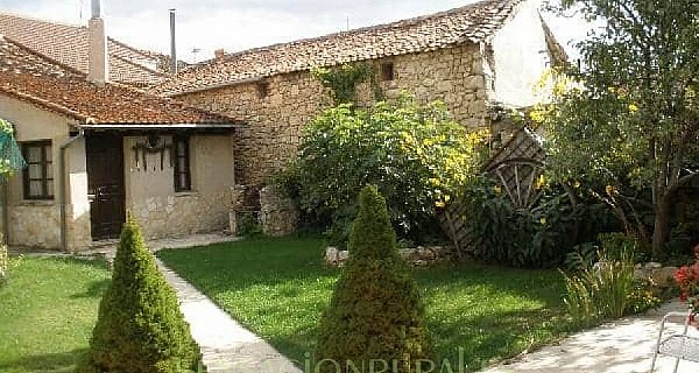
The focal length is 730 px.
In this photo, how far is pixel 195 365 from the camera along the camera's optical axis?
4512 mm

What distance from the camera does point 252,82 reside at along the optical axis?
17812mm

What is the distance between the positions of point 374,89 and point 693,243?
7775mm

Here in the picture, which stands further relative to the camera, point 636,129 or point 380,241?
point 636,129

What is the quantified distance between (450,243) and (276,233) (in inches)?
200

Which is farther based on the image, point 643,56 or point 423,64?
point 423,64

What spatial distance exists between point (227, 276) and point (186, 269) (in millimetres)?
1097

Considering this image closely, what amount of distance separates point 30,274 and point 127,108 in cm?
542

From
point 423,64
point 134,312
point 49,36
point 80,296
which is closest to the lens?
point 134,312

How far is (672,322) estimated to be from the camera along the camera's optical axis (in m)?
6.83

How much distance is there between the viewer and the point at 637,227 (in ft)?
31.3

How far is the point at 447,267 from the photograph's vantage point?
10.8 metres

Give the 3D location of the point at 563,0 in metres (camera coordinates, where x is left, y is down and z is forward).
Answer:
(-2.44, -2.12, 8.37)

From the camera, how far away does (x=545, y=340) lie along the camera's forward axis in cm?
643

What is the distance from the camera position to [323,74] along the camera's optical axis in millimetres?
15625

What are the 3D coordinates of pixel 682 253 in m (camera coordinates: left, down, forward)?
(-4.03, 0.81, 8.87)

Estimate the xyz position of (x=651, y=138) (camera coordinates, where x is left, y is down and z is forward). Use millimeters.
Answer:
(-3305, -528, 8008)

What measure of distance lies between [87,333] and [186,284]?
2.79m

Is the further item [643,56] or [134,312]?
[643,56]

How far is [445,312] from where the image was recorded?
305 inches

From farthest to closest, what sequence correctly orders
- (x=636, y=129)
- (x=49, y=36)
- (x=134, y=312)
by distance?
(x=49, y=36)
(x=636, y=129)
(x=134, y=312)

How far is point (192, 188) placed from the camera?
16391 mm

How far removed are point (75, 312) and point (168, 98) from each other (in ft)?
37.7
